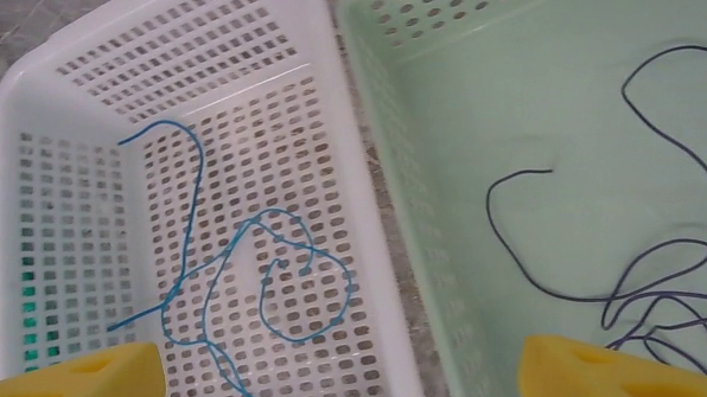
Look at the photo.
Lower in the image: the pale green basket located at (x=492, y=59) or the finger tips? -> the finger tips
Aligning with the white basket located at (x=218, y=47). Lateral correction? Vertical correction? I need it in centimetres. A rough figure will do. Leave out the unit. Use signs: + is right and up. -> -8, 2
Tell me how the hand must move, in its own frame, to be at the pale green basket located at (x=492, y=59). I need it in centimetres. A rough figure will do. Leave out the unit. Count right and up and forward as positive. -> 11, 2, 25
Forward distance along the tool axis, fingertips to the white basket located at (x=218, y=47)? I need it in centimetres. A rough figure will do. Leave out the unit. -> 27
